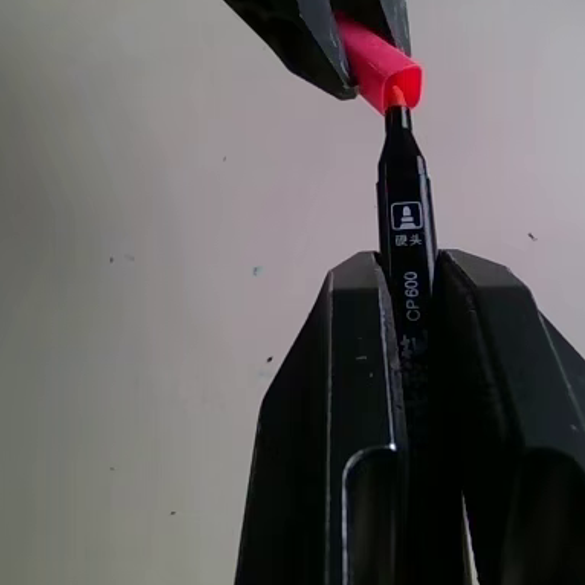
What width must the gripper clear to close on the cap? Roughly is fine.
My estimate is 1 centimetre.

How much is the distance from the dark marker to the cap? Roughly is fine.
Estimated: 3 centimetres.

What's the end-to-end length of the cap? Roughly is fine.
It measures roughly 2 centimetres.

